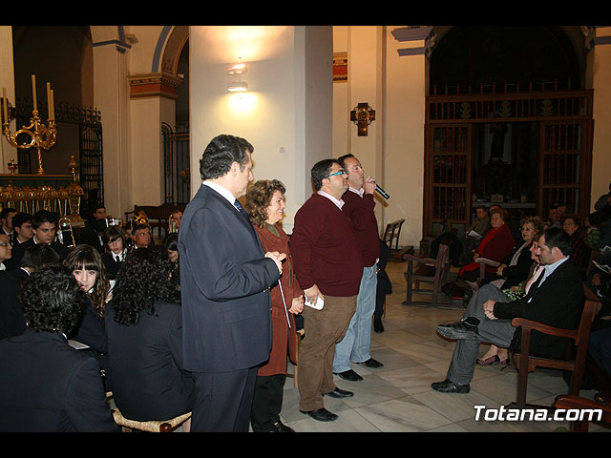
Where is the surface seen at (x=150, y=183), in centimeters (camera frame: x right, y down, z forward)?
(-378, -110, 1195)

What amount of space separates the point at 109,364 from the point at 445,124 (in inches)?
360

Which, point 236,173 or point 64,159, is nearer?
point 236,173

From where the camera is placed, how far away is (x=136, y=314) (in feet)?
7.13

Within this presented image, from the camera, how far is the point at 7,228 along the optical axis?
18.3ft

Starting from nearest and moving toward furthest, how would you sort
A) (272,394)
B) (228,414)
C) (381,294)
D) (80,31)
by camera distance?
(228,414) → (272,394) → (381,294) → (80,31)

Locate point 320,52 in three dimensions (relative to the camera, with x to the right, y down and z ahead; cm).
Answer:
(18, -217, 605)

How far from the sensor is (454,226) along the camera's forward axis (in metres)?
10.2

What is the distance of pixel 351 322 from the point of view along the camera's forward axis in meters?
3.82

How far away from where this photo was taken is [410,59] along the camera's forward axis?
32.7 feet

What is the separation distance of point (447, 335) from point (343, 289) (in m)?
0.87

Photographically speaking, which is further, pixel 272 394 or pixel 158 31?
pixel 158 31

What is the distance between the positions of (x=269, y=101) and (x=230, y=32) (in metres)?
1.01

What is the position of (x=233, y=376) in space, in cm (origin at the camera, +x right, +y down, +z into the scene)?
(-31, 63, 208)

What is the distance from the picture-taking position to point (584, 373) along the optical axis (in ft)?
11.3

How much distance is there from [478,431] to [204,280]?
82.1 inches

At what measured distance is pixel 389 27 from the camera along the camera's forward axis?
33.0 feet

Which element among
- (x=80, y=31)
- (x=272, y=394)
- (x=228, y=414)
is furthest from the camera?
(x=80, y=31)

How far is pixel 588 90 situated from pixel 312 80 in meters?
6.52

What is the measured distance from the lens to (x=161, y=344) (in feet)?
7.23

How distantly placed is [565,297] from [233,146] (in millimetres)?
2377

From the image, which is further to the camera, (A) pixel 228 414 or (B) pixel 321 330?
(B) pixel 321 330

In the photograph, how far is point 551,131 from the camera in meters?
9.75
